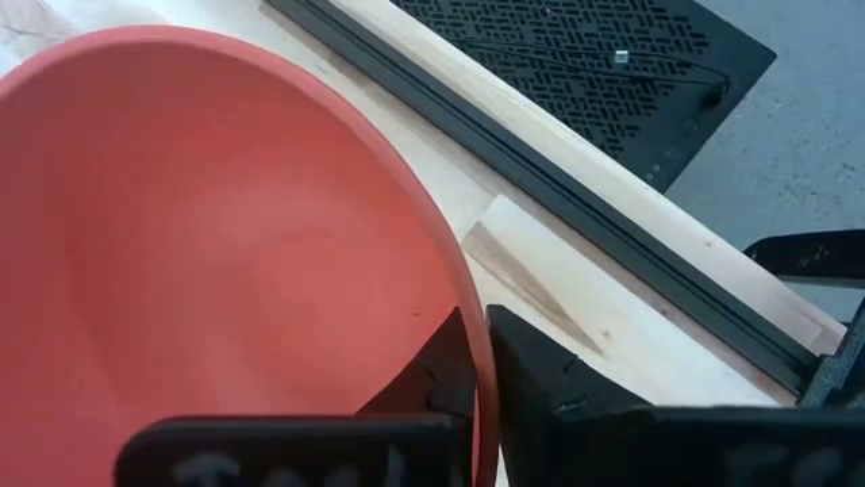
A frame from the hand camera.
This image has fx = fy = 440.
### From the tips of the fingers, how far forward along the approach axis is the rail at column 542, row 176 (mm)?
I'd say 142 mm.

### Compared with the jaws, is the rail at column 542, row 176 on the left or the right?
Right for the rail at column 542, row 176.

